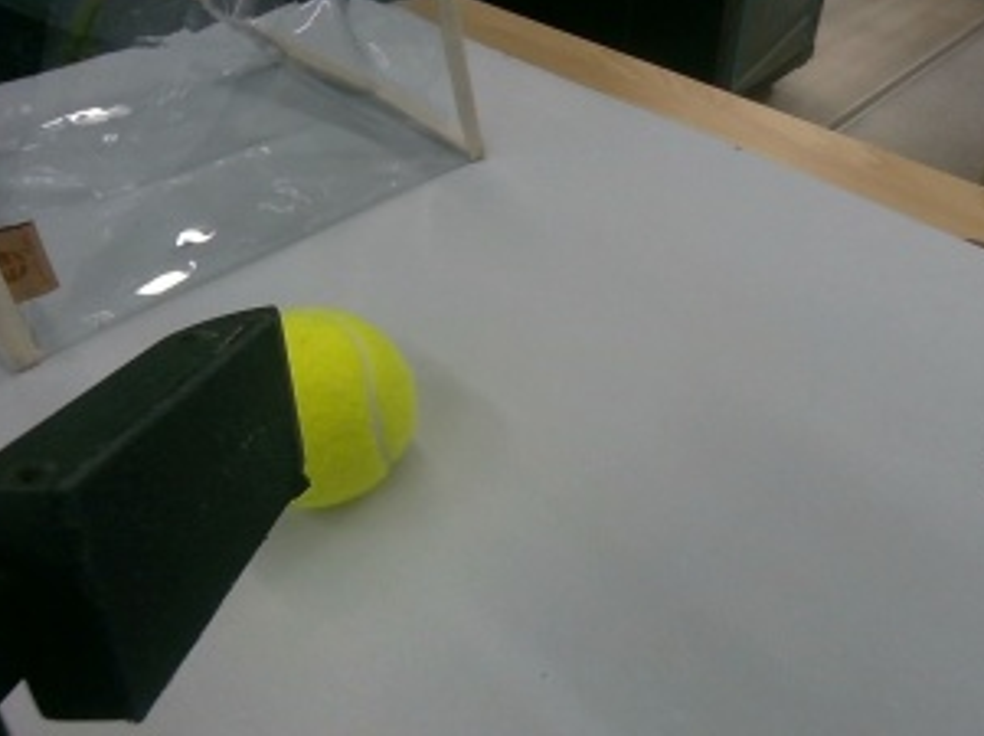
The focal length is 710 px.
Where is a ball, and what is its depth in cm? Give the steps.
Position in the image: (351, 403)
Endpoints: (346, 311), (359, 497)
Size in the image = √((359 − 346)² + (497 − 311)²) = 186 px
Real size ≈ 6.1 cm
Distance from the camera = focal length × real size ÷ size in the image = 710 × 6.1 ÷ 186 = 23.3 cm
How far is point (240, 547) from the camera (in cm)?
7.6
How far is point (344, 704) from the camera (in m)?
0.20
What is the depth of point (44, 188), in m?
0.40
